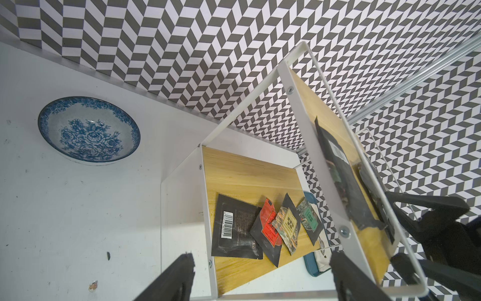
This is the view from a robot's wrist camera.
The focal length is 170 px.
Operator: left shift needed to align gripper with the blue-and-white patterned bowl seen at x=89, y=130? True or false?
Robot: True
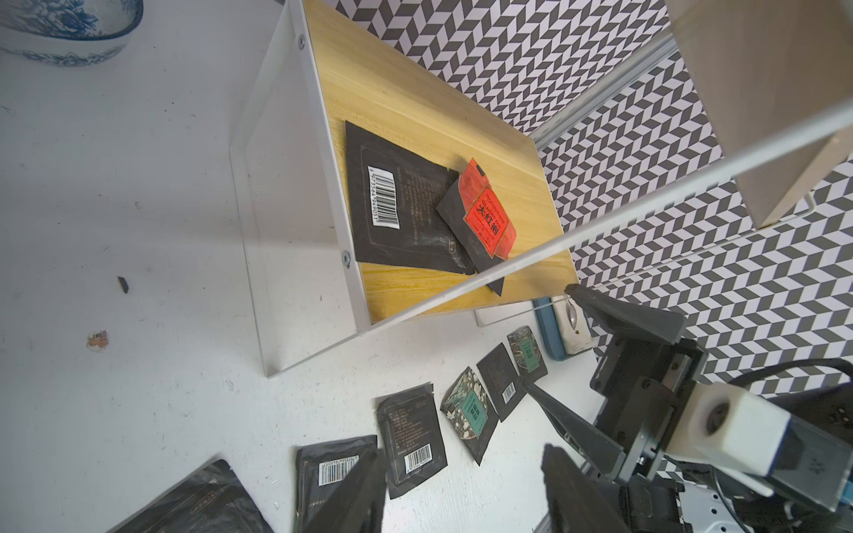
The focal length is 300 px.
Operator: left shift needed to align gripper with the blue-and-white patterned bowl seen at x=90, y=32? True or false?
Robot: True
